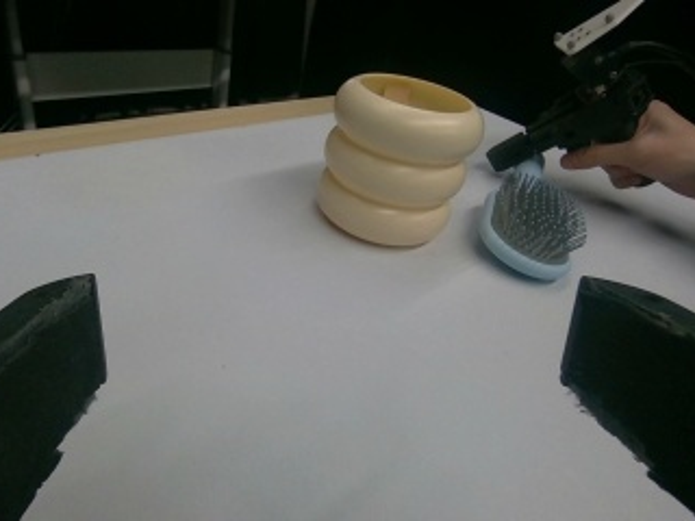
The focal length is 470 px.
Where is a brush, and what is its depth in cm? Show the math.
Position in the image: (533, 222)
Endpoints: (494, 191), (574, 249)
Apparent size = sqrt((574 - 494)^2 + (249 - 191)^2) = 99 px
Actual size ≈ 7.1 cm
Distance = focal length * actual size / apparent size = 470 * 7.1 / 99 = 33.7 cm
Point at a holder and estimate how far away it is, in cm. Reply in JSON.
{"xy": [398, 157], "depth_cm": 29.7}
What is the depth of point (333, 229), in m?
0.352
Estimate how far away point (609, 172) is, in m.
0.451
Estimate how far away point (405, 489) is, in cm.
19.7
